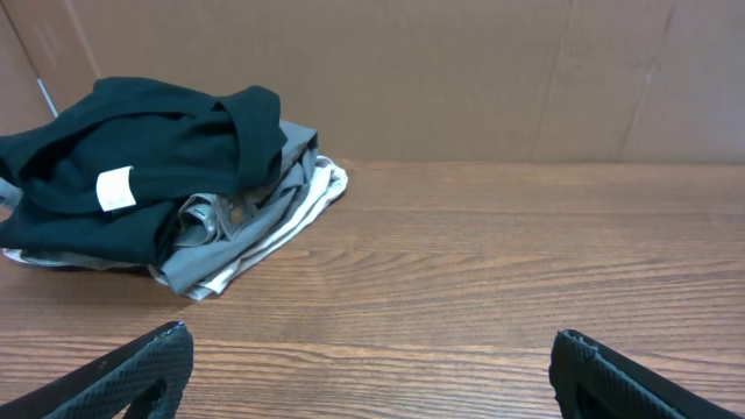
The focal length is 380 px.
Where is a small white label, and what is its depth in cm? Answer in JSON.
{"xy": [112, 185], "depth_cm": 30.4}
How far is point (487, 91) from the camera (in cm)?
55.7
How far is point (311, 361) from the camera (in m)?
0.28
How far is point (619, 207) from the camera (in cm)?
48.7
